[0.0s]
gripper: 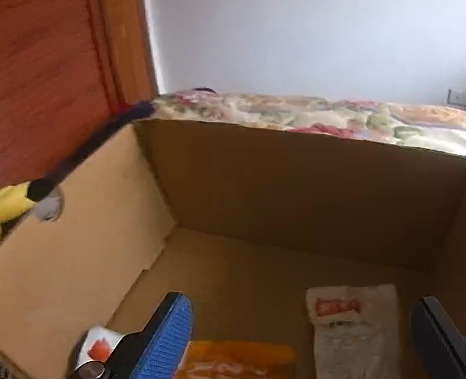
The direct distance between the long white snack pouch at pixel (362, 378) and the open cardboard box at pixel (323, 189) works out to 15.3 cm.
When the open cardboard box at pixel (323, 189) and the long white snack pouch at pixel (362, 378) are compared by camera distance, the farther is the open cardboard box.
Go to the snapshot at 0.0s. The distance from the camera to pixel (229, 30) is 196.3 cm.
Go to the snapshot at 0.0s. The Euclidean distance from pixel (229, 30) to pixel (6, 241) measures 198.4 cm.
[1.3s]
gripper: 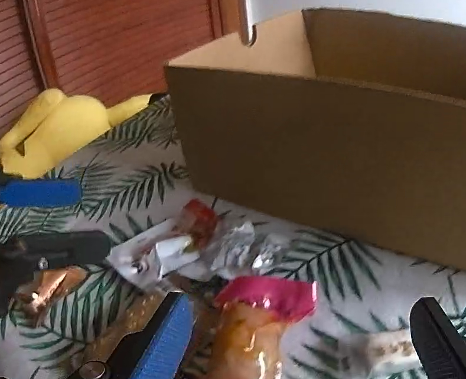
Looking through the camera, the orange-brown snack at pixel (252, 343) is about 16.9 cm away.
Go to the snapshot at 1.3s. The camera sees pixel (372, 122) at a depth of 18.9 cm.
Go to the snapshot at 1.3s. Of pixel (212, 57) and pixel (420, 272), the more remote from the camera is pixel (212, 57).
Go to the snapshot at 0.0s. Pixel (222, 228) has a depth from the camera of 37.0 cm.
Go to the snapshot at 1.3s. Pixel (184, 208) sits 30.9 cm from the camera.
